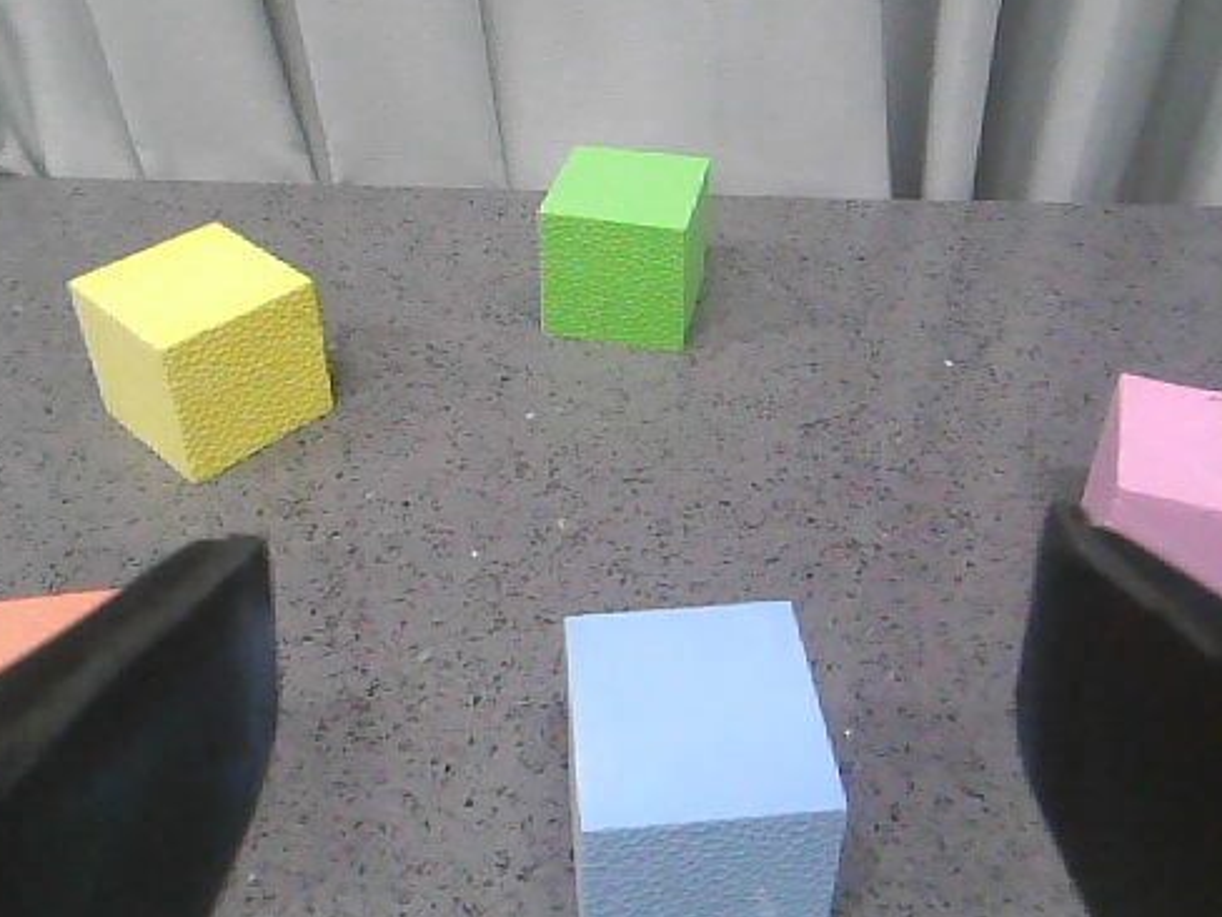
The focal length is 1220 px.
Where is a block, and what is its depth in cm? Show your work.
Pixel: (707, 792)
Edges: (573, 794), (838, 776)
Size in pixels = sqrt((838 - 573)^2 + (794 - 776)^2) = 266 px
Real size ≈ 6.0 cm
Distance from the camera = focal length * real size / size in pixels = 1220 * 6.0 / 266 = 27.5 cm
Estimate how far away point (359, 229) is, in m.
0.592
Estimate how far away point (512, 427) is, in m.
0.473
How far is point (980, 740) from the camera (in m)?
0.359
